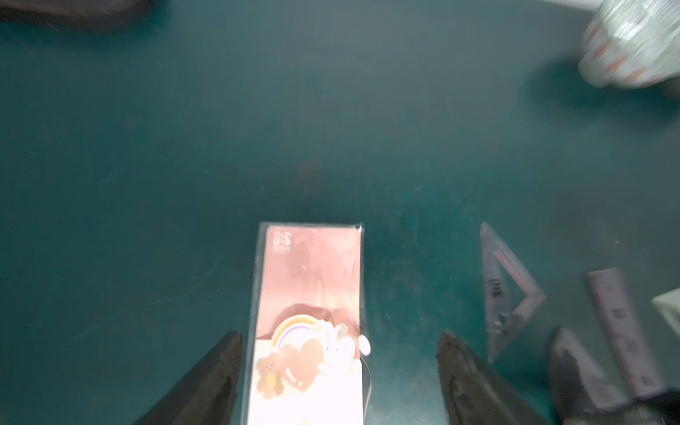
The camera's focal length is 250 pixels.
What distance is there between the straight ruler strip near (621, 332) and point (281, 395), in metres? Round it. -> roughly 0.30 metres
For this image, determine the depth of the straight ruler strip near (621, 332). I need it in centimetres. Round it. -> roughly 23 centimetres
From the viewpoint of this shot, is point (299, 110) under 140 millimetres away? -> no
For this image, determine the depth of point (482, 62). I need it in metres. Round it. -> roughly 0.31 metres
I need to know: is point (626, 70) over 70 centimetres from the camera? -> no
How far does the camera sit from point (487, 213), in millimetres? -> roughly 244 millimetres
